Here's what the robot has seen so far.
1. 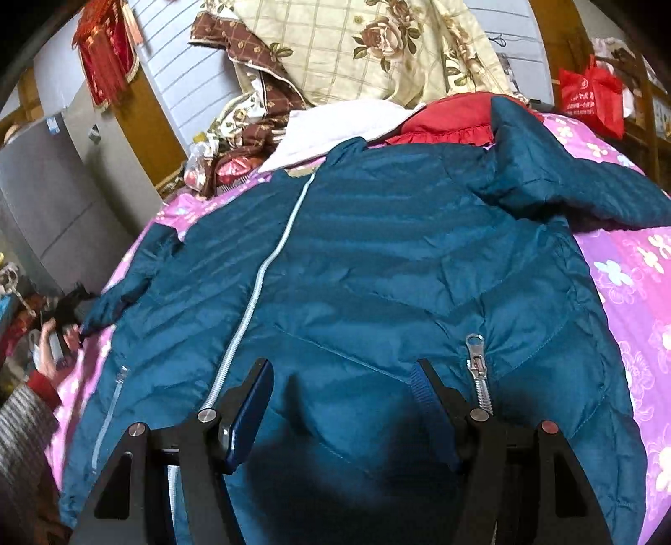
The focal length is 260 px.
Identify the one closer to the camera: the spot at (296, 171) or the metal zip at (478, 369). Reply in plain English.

I'd say the metal zip at (478, 369).

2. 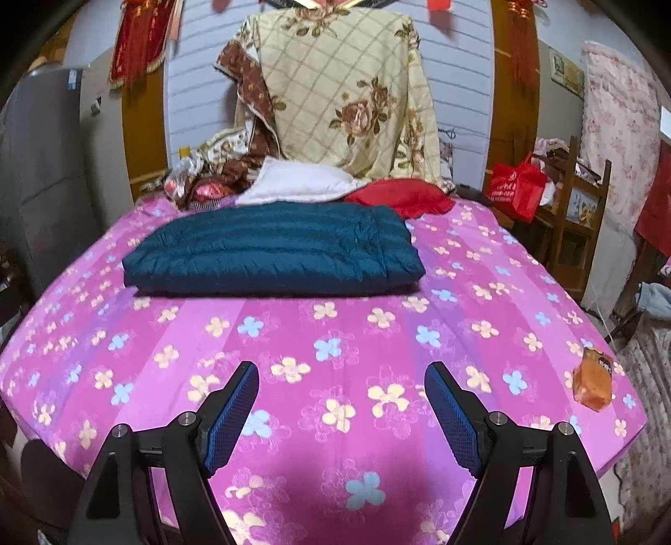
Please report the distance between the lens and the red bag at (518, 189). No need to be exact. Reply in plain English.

About 924 mm.

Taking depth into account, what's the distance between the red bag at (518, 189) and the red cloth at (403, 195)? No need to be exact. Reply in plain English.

It comes to 701 mm.

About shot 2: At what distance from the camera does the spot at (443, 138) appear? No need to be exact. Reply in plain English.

The depth is 1055 mm.

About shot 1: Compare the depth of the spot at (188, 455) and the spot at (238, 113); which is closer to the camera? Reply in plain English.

The spot at (188, 455) sits closer.

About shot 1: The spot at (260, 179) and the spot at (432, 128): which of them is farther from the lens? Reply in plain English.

The spot at (260, 179) is the farther one.

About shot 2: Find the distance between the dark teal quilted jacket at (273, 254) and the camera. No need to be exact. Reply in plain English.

Its depth is about 380 mm.

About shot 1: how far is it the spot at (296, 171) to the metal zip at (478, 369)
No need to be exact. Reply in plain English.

Looks like 540 mm.

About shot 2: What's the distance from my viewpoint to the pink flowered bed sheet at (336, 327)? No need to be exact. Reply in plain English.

The depth is 358 mm.

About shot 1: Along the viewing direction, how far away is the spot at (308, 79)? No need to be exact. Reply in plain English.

660 mm.

